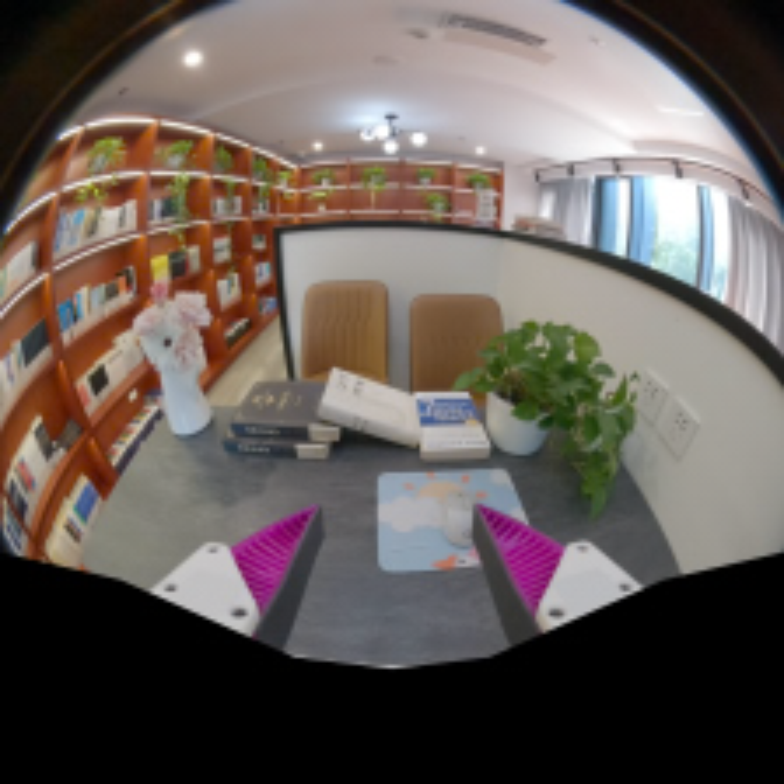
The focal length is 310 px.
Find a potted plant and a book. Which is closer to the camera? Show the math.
Potted plant: at (537, 379), depth ≈ 43.4 cm
Book: at (351, 400), depth ≈ 60.8 cm
Compare the depths: 43.4 < 60.8
Answer: potted plant
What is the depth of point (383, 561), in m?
0.403
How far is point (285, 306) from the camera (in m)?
1.513
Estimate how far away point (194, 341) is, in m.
0.525
